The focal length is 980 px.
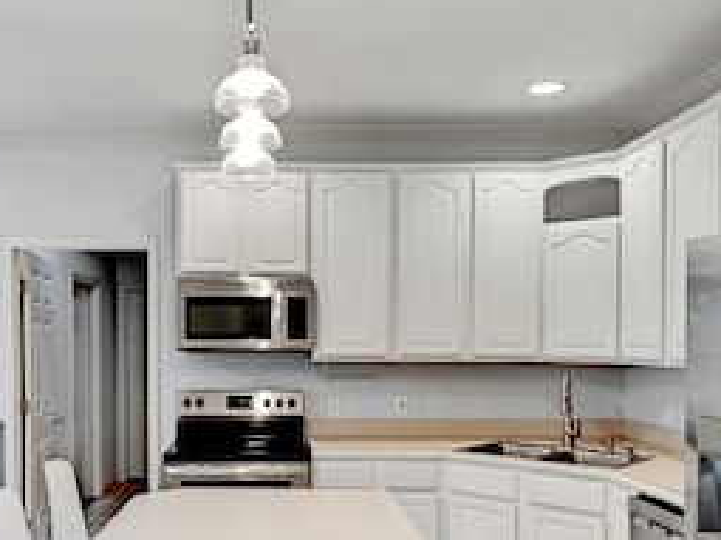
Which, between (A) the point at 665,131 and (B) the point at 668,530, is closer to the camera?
(B) the point at 668,530

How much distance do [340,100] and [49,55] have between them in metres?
1.33

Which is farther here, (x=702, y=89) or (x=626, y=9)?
(x=702, y=89)

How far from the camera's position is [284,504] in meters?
2.94

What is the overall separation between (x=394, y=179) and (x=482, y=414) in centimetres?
129

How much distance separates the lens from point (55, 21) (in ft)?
11.5

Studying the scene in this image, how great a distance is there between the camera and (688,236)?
392 centimetres

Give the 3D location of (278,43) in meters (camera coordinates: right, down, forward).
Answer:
(-0.32, -0.84, 3.78)

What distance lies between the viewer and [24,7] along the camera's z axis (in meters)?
3.35

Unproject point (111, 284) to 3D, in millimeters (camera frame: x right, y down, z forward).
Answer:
(-2221, 130, 8596)

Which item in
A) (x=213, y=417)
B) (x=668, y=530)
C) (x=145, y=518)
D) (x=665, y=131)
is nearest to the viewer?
(x=145, y=518)

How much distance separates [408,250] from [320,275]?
0.44 meters

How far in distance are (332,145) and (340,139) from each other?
0.05 m

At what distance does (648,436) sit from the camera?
4.74 m

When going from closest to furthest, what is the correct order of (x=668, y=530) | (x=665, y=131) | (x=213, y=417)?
(x=668, y=530)
(x=665, y=131)
(x=213, y=417)

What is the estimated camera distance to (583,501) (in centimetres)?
387

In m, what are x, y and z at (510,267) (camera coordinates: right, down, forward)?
(0.71, 0.00, 4.81)

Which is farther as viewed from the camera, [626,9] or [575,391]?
[575,391]

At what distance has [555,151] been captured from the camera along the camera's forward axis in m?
5.23

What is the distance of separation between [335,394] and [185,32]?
2.13m

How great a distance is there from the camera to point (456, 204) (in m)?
4.82

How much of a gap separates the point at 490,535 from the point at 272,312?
4.76 ft

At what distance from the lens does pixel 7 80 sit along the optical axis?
164 inches
